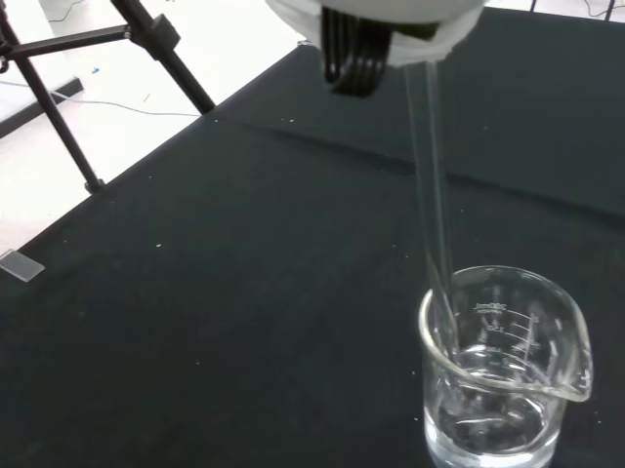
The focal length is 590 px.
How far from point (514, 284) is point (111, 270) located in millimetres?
305

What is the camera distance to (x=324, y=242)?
45.5 centimetres

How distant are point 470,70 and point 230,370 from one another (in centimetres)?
42.2

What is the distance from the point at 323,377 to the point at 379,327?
51mm

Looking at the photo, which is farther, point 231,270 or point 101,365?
point 231,270

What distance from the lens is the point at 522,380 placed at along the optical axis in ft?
0.99

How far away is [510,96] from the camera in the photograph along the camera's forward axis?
58.2cm

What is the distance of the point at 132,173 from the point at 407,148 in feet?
0.84

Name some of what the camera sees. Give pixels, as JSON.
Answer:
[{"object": "thin clear glass rod", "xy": [430, 195]}]

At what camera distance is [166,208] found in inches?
20.19

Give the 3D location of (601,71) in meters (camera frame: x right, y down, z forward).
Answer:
(0.282, -0.162, 0.594)

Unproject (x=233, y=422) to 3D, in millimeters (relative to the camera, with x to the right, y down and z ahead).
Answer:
(-47, 109, 348)

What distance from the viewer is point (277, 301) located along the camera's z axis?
415 mm

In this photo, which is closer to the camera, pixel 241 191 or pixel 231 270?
pixel 231 270

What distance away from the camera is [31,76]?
1.06 meters

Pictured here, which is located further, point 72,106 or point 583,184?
point 72,106

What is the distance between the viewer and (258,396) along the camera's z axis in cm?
35.9

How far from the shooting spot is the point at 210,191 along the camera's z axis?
52.3 cm
